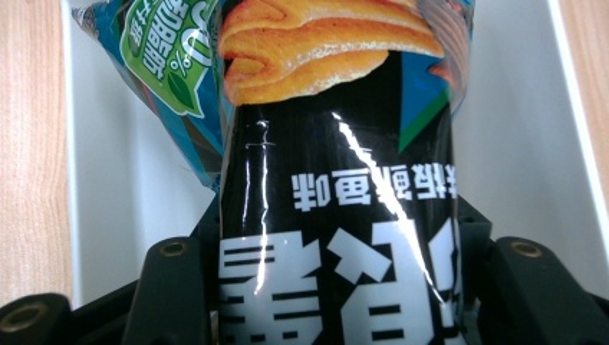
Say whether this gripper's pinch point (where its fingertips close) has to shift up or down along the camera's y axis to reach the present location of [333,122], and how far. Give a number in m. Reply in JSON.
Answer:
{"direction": "up", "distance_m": 0.017}

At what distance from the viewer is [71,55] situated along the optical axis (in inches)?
5.43

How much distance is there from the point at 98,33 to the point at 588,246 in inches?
7.50

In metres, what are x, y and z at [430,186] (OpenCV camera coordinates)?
(0.026, 0.003, 0.063)

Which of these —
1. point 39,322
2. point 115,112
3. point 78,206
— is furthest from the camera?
point 115,112

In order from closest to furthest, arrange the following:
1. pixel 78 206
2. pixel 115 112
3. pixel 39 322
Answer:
pixel 39 322
pixel 78 206
pixel 115 112

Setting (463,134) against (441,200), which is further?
(463,134)

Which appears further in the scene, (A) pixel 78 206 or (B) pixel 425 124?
(A) pixel 78 206

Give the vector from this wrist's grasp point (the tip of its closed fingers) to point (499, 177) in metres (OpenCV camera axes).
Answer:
(0.091, -0.004, 0.046)

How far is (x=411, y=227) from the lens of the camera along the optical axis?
6.2 cm

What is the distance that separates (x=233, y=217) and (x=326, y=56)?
39 millimetres

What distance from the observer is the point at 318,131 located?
0.064m

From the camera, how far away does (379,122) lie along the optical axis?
0.210 feet

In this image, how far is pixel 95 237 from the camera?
13.7 centimetres

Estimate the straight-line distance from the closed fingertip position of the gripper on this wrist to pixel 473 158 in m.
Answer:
0.105

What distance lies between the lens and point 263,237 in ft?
0.210

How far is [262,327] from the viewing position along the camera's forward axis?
6.2 cm

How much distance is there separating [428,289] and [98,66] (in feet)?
0.558

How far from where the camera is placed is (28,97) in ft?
0.513

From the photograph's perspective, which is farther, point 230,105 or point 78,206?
point 78,206

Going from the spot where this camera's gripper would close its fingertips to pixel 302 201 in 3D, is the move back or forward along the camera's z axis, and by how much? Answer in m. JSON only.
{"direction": "back", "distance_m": 0.049}

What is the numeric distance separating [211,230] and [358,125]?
0.044 meters

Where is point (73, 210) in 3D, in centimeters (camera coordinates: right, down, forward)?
(-9.6, 1.6, 13.0)

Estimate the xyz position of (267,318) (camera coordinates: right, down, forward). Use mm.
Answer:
(-7, 29, 62)

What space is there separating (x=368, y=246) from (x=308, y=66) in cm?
3.9

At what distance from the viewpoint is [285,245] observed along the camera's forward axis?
2.49 inches
